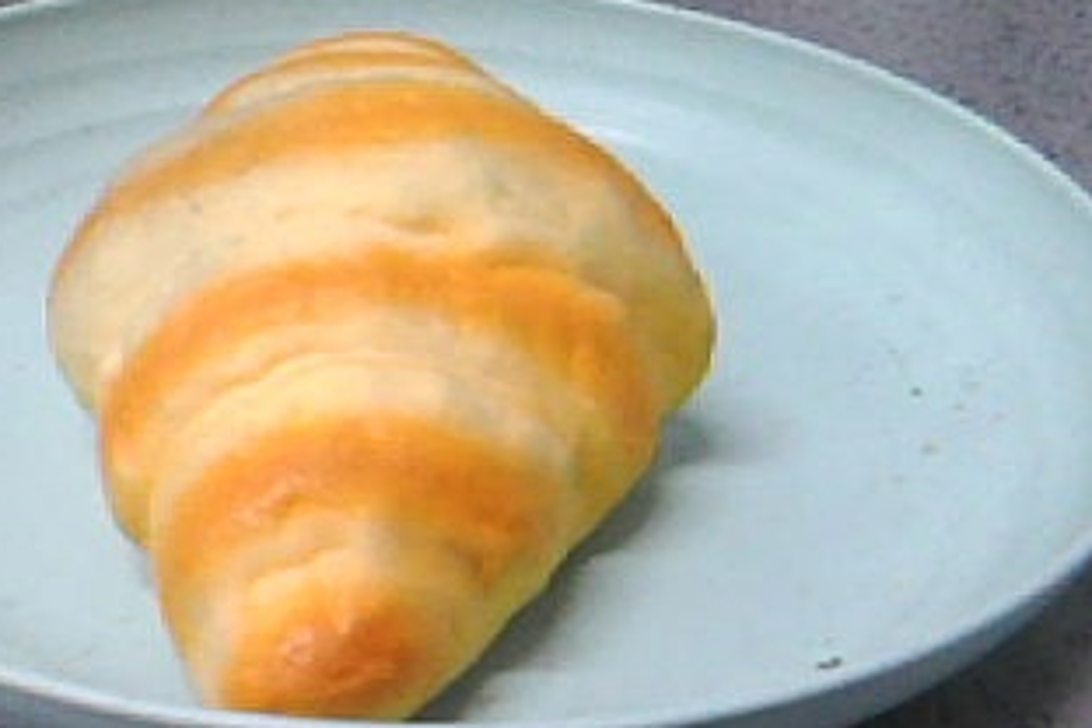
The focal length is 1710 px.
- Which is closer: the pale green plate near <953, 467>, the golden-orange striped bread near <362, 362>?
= golden-orange striped bread
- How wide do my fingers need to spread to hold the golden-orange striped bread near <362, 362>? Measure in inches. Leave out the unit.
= 3.0
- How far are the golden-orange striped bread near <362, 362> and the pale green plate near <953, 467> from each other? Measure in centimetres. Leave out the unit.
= 9.2
